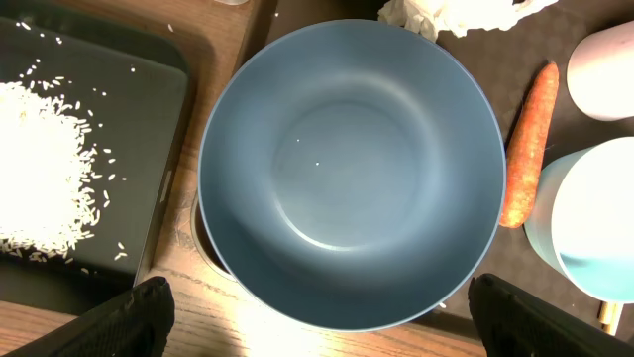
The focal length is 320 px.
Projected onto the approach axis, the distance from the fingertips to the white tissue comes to 7.6 in.
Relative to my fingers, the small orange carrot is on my right.
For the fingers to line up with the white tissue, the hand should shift 3.2 in to the right.
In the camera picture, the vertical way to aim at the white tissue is up.
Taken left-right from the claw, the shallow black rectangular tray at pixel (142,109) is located 5.2 in to the left.
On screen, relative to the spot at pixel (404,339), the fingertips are higher.
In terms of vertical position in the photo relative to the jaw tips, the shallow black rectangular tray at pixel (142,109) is further up.
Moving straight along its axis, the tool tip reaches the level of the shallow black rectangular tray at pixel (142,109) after 6.5 in.
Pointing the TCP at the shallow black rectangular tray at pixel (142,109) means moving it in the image up.
